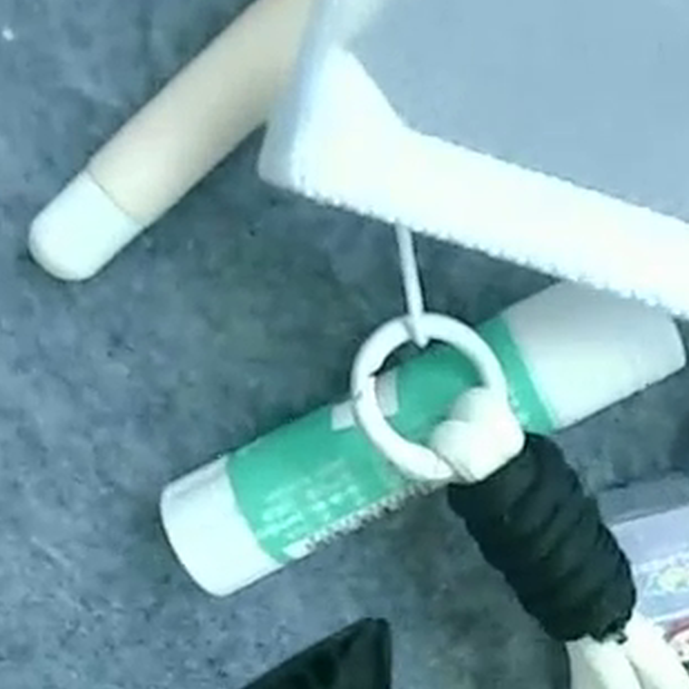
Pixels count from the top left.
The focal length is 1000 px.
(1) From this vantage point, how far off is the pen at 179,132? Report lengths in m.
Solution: 0.143 m.
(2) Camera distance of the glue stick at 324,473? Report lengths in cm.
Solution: 14.9 cm.
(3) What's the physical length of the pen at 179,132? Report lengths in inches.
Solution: 2.1 in.
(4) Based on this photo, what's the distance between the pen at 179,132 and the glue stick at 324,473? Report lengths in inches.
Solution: 2.1 in.
